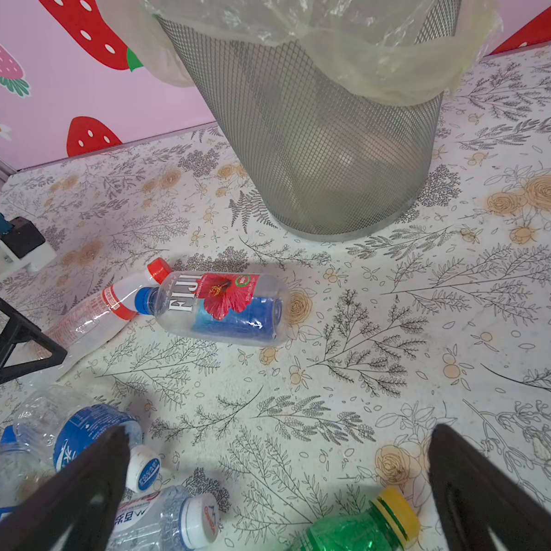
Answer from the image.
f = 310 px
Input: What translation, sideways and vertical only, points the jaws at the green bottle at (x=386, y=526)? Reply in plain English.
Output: 74 mm to the right and 157 mm down to line up with the green bottle at (x=386, y=526).
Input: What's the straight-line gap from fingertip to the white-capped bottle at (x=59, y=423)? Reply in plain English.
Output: About 316 mm from the white-capped bottle at (x=59, y=423).
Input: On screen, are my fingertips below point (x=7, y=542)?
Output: No.
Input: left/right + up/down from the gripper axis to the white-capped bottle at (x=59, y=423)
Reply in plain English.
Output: In the end effector's frame, pointing the fingers straight at the white-capped bottle at (x=59, y=423) calls for a shift of 219 mm to the left and 174 mm down.
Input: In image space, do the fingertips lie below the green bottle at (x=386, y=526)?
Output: No.
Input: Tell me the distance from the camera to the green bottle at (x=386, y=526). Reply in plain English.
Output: Roughly 214 mm from the viewpoint.
